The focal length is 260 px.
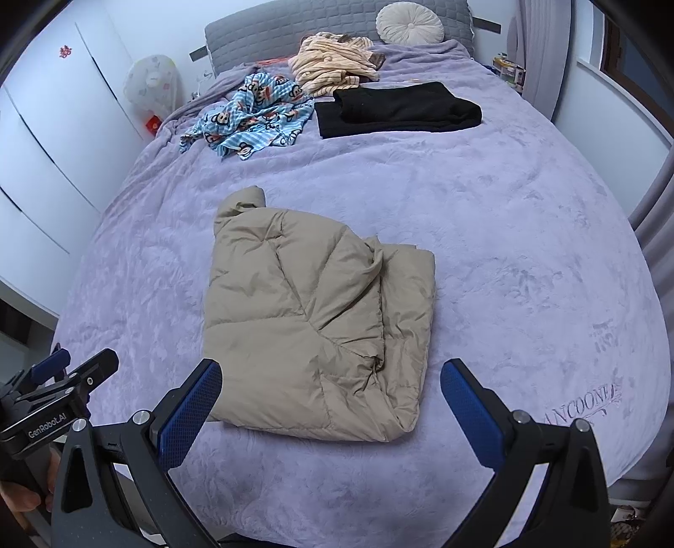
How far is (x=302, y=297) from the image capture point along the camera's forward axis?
29.6 cm

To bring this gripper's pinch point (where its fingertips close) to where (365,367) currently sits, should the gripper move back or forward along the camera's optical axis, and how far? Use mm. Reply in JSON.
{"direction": "forward", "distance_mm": 131}

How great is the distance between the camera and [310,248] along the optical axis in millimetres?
315

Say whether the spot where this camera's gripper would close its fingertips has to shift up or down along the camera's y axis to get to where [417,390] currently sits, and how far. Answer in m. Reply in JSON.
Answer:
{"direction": "down", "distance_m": 0.069}

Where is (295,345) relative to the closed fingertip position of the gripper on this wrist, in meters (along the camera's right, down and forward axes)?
(-0.038, 0.026, 0.144)

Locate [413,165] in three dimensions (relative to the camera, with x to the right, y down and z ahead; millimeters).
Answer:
(190, -278, 522)

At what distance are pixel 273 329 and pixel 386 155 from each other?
19.11 inches

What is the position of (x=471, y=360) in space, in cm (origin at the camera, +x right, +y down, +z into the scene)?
(20.1, 10.2, 31.7)

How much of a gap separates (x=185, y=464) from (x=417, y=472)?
33.8 cm

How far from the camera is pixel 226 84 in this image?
951 millimetres

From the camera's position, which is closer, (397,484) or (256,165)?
(397,484)

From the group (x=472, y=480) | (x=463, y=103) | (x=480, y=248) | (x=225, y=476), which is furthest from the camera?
(x=463, y=103)

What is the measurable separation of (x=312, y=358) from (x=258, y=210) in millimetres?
241

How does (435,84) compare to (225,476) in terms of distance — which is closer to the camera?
(225,476)

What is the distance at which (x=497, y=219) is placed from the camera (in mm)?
415

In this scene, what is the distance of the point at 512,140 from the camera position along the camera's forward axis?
0.52 metres

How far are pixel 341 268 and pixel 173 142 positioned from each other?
1.09 metres

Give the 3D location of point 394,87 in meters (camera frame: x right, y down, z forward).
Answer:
(0.245, -0.754, 0.742)

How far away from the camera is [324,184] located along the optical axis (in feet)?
1.78

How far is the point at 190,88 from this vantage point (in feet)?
4.63

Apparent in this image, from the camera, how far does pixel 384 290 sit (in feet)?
1.05

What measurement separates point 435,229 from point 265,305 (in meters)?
0.32

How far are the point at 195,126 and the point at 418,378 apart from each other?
108.0 centimetres

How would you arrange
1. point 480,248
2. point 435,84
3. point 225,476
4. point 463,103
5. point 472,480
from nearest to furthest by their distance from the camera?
point 472,480, point 225,476, point 480,248, point 463,103, point 435,84

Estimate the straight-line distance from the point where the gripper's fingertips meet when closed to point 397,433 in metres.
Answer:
0.15

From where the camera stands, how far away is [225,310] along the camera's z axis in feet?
1.02

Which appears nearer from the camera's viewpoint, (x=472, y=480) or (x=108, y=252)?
(x=472, y=480)
